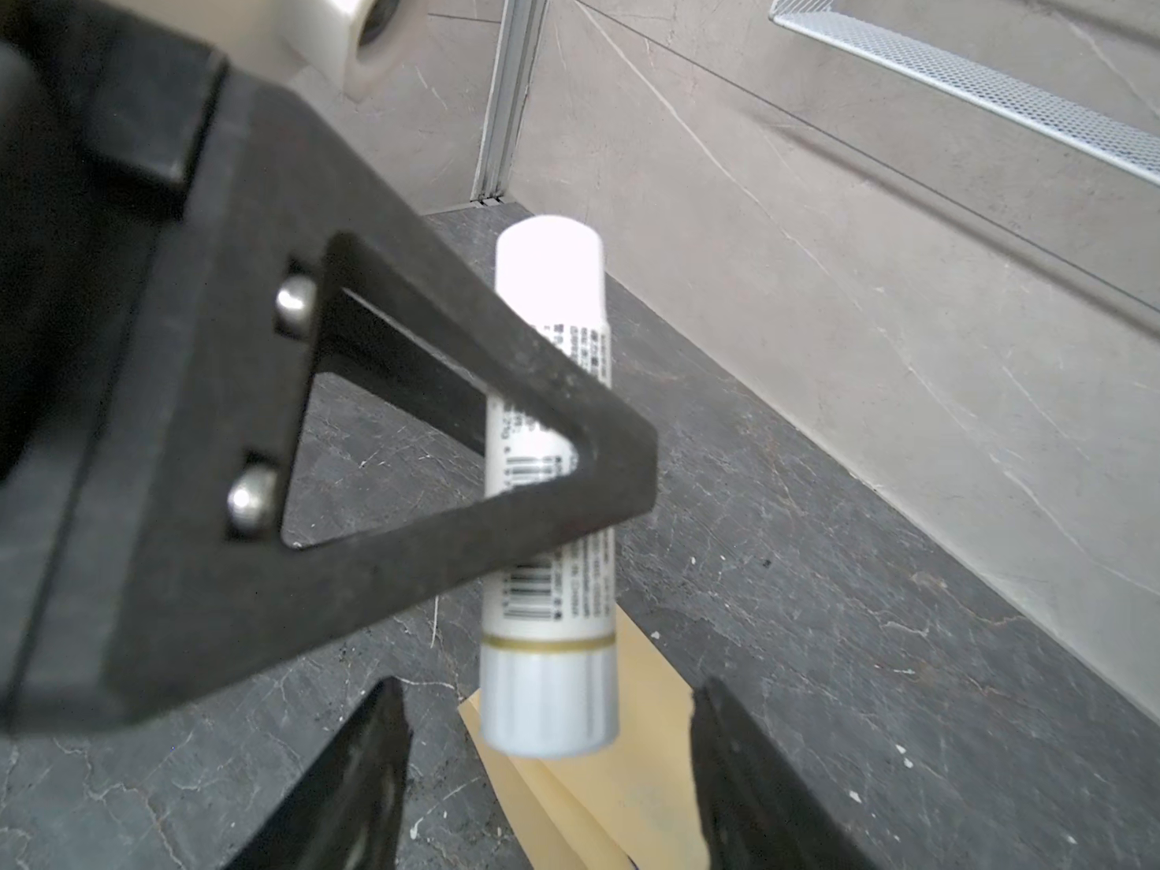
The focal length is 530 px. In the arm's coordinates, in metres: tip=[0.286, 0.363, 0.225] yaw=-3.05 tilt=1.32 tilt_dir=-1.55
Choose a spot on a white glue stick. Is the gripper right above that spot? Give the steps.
White glue stick: at (547, 602)
Spot straight below the gripper: (547, 700)
Gap right in the image: about -0.004 m
Gap up in the image: about 0.008 m
Image right, in the arm's axes = (cos(yaw), sin(yaw)) = (cos(-3.05), sin(-3.05)) = (-0.996, -0.091)
Image up, in the arm's axes = (-sin(yaw), cos(yaw)) = (0.091, -0.996)
Move = gap right * image right + gap up * image up = -0.004 * (-0.996, -0.091) + 0.008 * (0.091, -0.996) = (0.005, -0.008) m
New position = tip + move = (0.286, 0.363) + (0.005, -0.008) = (0.291, 0.355) m
Distance to move = sqrt(0.005^2 + (-0.008)^2) = 0.009 m
Lined up (within 0.02 m)? 0.009 < 0.02, so yes
